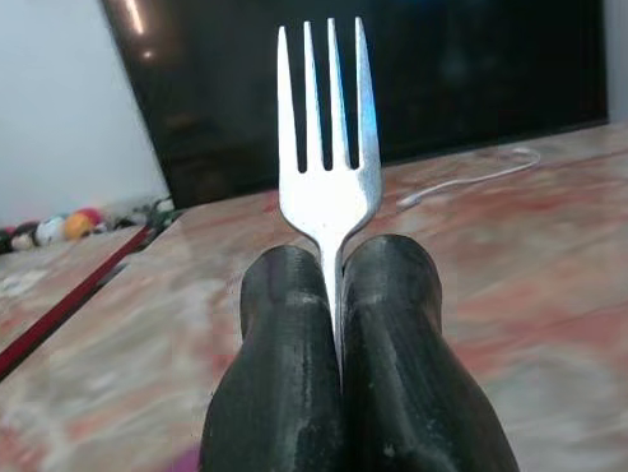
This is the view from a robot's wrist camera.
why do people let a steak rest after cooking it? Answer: resting helps the meat hold on to its juices when you cut it.
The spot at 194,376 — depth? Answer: 41.5 centimetres
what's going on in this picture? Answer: a gripper with two black fingers holds a silver fork above a pinkish marbled surface, with a big dark screen-like panel and some colourful round things in the background.
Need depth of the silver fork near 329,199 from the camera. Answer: 11.3 centimetres
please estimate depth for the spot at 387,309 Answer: 7.8 centimetres
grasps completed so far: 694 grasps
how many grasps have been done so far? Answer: 694 grasps have been completed so far.
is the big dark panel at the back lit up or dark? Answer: dark, with a few reflections
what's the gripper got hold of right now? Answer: a silver fork
